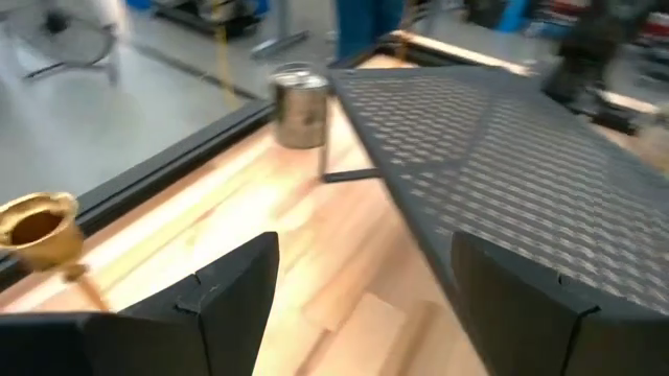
The gold candle stick holder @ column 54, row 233 lies ahead of the gripper tips, along the gripper axis, by 3.1 centimeters.
The left/right gap between the gripper fingers and the gold candle stick holder measures 13.1 centimeters left.
